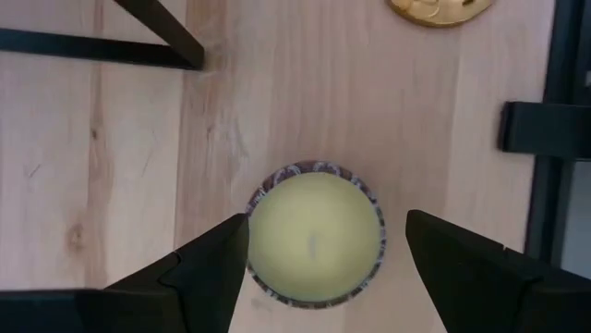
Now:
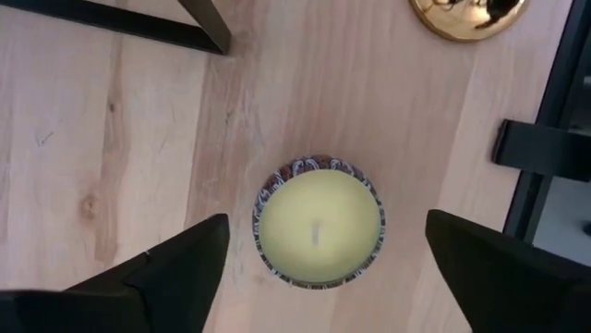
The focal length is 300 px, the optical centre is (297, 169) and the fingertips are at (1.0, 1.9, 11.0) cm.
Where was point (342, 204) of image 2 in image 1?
[334, 208]
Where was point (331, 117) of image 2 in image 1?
[315, 122]
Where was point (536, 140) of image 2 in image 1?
[544, 119]
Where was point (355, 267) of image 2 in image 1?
[361, 279]
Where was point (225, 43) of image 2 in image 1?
[199, 59]
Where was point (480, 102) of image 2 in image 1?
[474, 86]
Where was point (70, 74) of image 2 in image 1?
[54, 106]
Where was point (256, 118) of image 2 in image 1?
[237, 130]
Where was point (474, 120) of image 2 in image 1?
[471, 107]
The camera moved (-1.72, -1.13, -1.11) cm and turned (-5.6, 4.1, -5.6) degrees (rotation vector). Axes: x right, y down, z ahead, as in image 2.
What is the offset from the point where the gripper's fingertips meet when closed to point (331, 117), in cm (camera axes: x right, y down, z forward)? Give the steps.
Same point in image 1: (315, 122)
Lens distortion: small
Corrected for the turn = (315, 122) rotated by (5.6, -4.1, 5.6) degrees = (300, 93)
Parallax in x = 300 - 331 = -31 px
Pixels from centre = 300 - 297 = 3 px
Depth = (focal length * move right - pixels from centre * move ahead) / parallax = (300 * (-1.72) - 3 * (-1.11)) / (-31) = (-516 - (-3.33)) / (-31) = -512.67 / (-31) = 16.5 cm
Right of the camera = (x - centre x) * depth / focal length = (331 - 297) * 16.5 / 300 = 1.9 cm
Down from the camera = (y - centre y) * depth / focal length = (117 - 169) * 16.5 / 300 = -2.9 cm
Offset = (right, down, depth) - fingertips = (1.9, -2.9, 16.5) - (1.0, 1.9, 11.0) = (0.9, -4.8, 5.5) cm
Would closing now pinch that exact spot? no
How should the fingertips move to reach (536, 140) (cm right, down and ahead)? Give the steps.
Same point in image 1: (544, 119)
Lens distortion: small
Corrected for the turn = (544, 119) rotated by (5.6, -4.1, 5.6) degrees = (519, 115)
Parallax in y = 115 - 140 = -25 px
Pixels from centre = 115 - 169 = -54 px
Depth = (focal length * move down - pixels from centre * move ahead) / parallax = (300 * (-1.13) - (-54) * (-1.11)) / (-25) = (-339 - 59.94) / (-25) = -398.94 / (-25) = 16.0 cm
Right of the camera ≈ 12.9 cm
Down from the camera ≈ -1.6 cm
Offset = (right, down, depth) - fingertips = (12.9, -1.6, 16.0) - (1.0, 1.9, 11.0) = (11.9, -3.5, 5.0) cm
Would closing now pinch that exact spot? no
